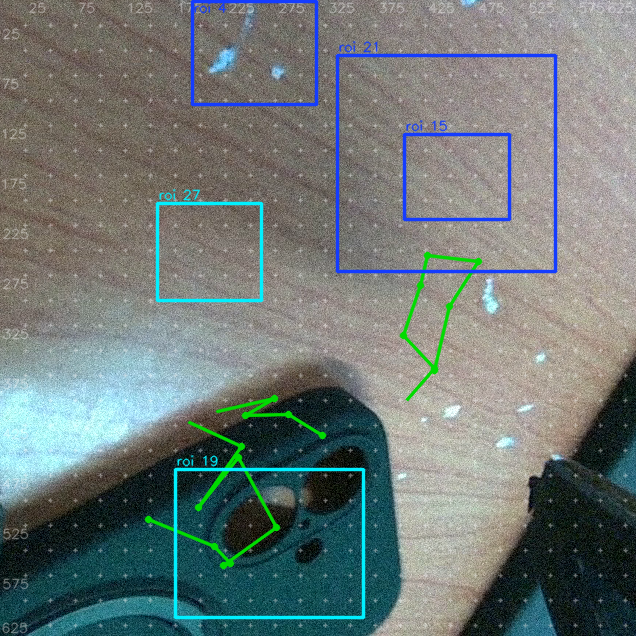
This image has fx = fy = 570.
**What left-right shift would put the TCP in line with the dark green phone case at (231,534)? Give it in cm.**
0.6 left

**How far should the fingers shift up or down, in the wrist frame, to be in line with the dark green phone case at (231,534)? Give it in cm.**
2.0 down

